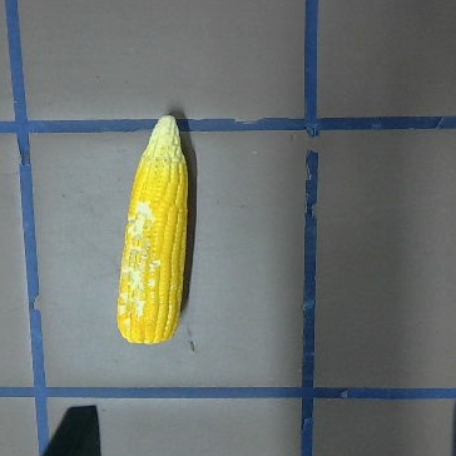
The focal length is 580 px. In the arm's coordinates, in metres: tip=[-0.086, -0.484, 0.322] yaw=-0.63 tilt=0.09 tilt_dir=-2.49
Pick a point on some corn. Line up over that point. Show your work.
Corn: at (154, 251)
Going straight down, the gripper lands at: (251, 200)
Offset right in the image ≈ -0.078 m
Offset up in the image ≈ -0.034 m
Image right, in the arm's axes = (cos(yaw), sin(yaw)) = (cos(-0.63), sin(-0.63)) = (0.808, -0.589)
Image up, in the arm's axes = (-sin(yaw), cos(yaw)) = (0.589, 0.808)
Move = offset right × image right + offset up × image up = -0.078 × (0.808, -0.589) + (-0.034) × (0.589, 0.808) = (-0.083, 0.018) m
Target = tip + move = (-0.086, -0.484) + (-0.083, 0.018) = (-0.169, -0.466) m
Distance to move = √((-0.083)² + 0.018²) = 0.085 m
Lined up before the move (within 0.02 m)? 0.085 ≥ 0.02, so no
